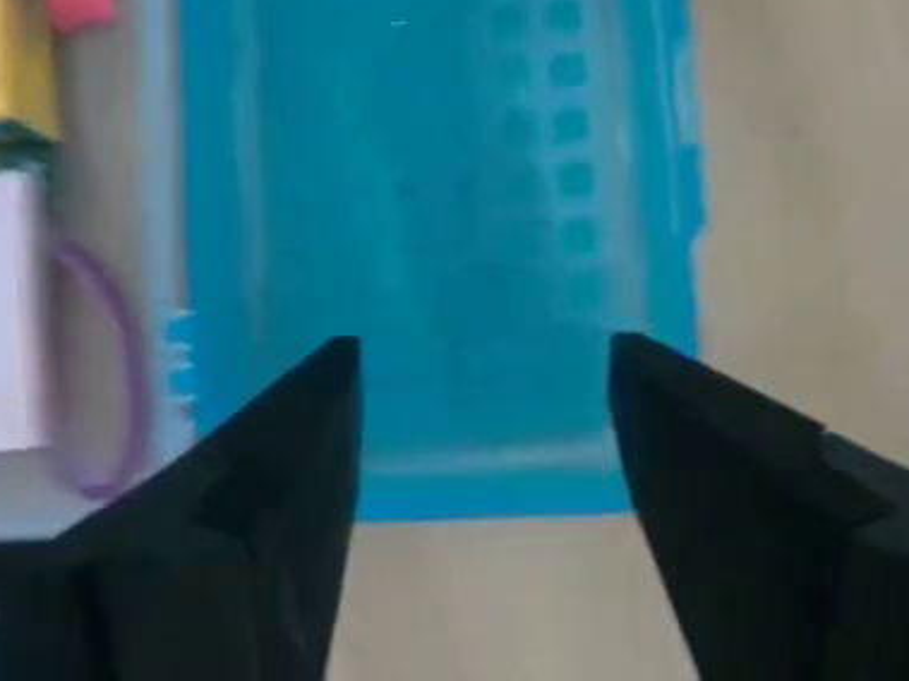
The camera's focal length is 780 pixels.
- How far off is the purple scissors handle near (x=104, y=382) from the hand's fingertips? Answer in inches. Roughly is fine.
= 6
